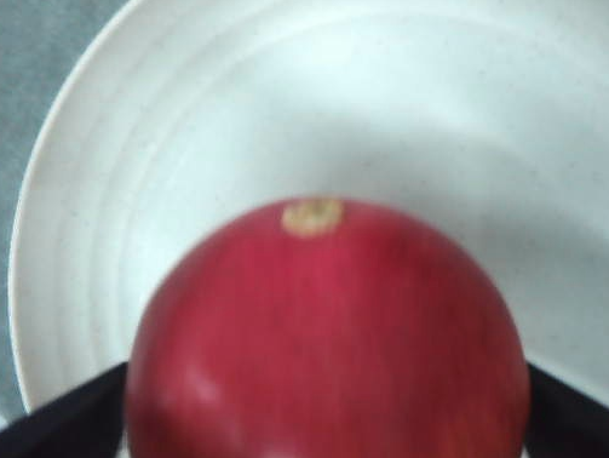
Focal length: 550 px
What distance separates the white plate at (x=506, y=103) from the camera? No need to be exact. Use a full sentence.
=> The white plate at (x=506, y=103) is at a depth of 13 centimetres.
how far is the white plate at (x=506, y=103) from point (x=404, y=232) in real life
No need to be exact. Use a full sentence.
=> distance from point (x=404, y=232) to the white plate at (x=506, y=103) is roughly 5 centimetres
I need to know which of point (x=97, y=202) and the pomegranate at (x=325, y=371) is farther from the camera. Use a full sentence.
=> Checking point (x=97, y=202) against the pomegranate at (x=325, y=371), the farther from the camera turns out to be point (x=97, y=202).
